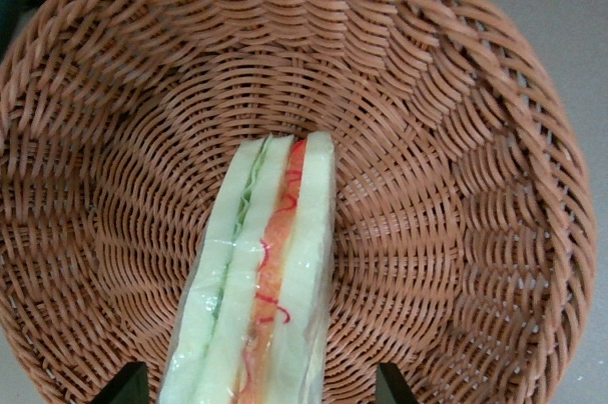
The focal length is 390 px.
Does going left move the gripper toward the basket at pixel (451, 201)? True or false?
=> false
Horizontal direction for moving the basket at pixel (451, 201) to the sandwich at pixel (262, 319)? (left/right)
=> left
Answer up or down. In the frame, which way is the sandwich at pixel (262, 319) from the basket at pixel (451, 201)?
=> down
